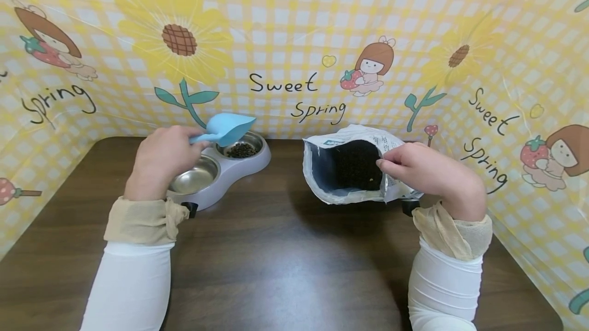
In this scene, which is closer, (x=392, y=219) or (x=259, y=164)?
(x=392, y=219)

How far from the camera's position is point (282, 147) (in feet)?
2.298

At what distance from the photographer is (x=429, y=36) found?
1.625ft

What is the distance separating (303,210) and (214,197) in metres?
0.210

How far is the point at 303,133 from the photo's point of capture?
2.292ft

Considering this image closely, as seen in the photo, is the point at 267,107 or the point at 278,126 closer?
the point at 267,107

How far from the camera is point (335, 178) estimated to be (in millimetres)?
566

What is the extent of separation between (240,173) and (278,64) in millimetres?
293

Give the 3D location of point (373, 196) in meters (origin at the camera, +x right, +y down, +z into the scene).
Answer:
(0.123, 0.060, 0.391)

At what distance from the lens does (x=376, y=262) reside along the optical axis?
459 millimetres

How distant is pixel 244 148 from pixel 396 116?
46.9 cm

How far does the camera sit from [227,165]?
546 mm

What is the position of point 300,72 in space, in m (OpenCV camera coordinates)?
(-0.008, -0.233, 0.505)

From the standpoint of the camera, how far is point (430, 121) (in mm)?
735

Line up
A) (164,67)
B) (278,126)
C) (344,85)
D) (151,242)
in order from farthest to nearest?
(278,126) > (344,85) > (164,67) > (151,242)

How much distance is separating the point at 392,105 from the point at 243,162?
451 mm

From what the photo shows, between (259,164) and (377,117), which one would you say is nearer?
(259,164)

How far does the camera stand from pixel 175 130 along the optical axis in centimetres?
35.2

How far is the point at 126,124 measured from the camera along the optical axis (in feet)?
1.963

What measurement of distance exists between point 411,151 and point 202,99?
0.465m

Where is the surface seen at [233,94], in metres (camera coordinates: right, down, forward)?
(-0.162, -0.184, 0.517)

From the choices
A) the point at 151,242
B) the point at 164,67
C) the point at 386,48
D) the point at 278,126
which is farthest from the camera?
the point at 278,126

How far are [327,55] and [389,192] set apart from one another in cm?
34.4
